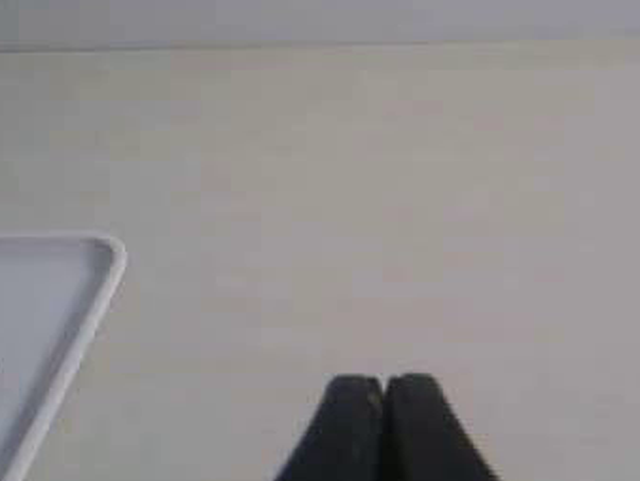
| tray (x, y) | (61, 338) |
